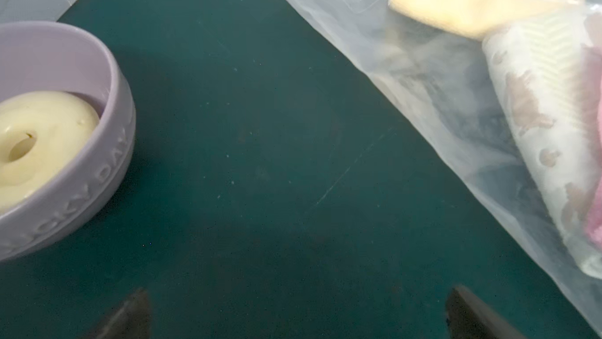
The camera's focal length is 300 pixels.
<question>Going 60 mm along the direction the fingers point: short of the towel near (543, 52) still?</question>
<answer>yes</answer>
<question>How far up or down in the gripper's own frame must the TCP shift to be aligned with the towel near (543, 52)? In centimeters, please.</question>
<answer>The gripper's vertical error to the towel near (543, 52), expressed in its own frame, is 5.0 cm up.</answer>
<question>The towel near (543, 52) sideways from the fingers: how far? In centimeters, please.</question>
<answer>The arm's lateral step to align the jaws with the towel near (543, 52) is 15.7 cm to the right.</answer>
